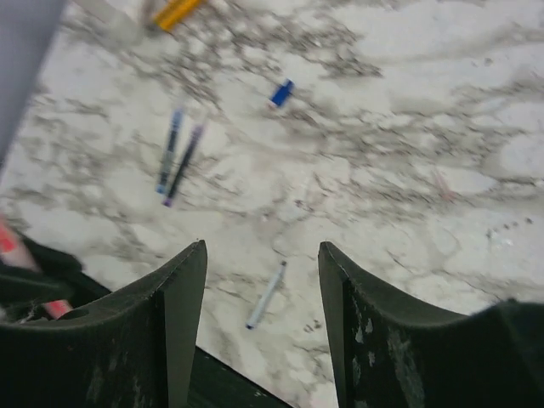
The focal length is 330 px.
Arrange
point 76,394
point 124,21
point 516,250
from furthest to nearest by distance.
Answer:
point 124,21, point 516,250, point 76,394

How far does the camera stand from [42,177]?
0.532 m

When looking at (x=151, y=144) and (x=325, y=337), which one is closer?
(x=325, y=337)

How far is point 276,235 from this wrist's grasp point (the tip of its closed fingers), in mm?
241

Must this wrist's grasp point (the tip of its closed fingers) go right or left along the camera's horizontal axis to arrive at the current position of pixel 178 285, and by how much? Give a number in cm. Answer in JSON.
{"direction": "left", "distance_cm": 2.4}

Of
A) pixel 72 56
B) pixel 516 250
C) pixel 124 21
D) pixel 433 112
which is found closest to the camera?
pixel 516 250

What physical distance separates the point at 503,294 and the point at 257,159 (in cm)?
29.3

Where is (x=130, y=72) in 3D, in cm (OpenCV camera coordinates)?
(-21.7, -20.1, 49.7)

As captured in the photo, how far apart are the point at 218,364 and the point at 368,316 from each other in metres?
0.374

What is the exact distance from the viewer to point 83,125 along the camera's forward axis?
516mm

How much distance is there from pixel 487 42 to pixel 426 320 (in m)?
0.389

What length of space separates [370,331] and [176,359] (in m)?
0.065

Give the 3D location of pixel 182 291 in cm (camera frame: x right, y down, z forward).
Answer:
(-3.0, 2.8, 10.7)

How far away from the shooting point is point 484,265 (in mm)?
317

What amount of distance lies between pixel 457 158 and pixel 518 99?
0.080m

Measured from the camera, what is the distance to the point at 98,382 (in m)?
0.061

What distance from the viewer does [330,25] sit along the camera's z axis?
1.314 ft

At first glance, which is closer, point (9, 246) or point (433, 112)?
point (9, 246)

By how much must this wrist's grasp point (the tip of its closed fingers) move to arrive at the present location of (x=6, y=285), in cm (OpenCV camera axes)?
(-13.6, 2.2, 2.5)

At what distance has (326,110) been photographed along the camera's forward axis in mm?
389

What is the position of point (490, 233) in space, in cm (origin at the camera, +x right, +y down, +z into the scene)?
(20.8, 2.6, 31.9)

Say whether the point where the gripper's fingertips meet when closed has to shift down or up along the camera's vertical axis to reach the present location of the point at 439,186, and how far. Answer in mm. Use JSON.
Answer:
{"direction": "up", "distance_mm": 40}

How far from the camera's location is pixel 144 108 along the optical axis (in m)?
0.479

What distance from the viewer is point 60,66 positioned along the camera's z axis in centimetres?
55.0

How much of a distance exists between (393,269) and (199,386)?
0.268 metres

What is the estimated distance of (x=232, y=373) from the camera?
388 millimetres

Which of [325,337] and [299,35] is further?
[299,35]
